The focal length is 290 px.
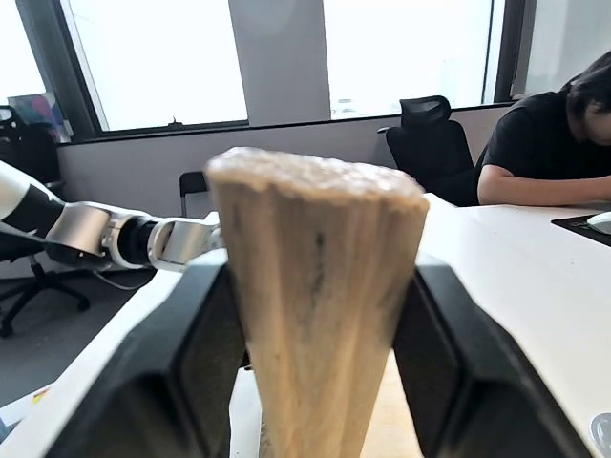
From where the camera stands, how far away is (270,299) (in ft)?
0.234

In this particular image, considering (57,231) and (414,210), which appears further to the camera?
(57,231)

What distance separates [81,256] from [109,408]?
0.318m

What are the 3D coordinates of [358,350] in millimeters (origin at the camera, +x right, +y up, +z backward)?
(13, -29, -77)

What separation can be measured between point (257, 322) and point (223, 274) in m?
0.016

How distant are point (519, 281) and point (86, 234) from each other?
56.9 centimetres

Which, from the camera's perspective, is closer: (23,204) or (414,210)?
(414,210)

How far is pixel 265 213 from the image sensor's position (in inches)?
2.48

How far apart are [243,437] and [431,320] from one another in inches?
10.37

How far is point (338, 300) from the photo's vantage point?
70 millimetres

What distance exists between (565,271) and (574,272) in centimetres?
1.1

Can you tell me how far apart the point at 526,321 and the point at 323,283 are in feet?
1.337

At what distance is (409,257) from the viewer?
0.068 m

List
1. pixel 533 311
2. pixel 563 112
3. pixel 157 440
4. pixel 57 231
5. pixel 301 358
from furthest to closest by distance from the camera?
pixel 563 112 → pixel 533 311 → pixel 57 231 → pixel 301 358 → pixel 157 440

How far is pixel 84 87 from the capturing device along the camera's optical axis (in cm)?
167.7

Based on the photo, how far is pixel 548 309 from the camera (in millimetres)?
378

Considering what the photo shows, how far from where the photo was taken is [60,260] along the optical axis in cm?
29.5

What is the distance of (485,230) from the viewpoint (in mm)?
616

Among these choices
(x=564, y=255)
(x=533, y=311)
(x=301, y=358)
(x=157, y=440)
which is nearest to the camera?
(x=157, y=440)

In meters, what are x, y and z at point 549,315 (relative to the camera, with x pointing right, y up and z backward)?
(0.305, -0.092, -0.368)

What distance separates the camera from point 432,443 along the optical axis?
6.3 cm

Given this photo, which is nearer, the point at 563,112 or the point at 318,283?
the point at 318,283

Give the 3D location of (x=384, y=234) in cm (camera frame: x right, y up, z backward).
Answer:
(1.7, 0.2, -6.4)
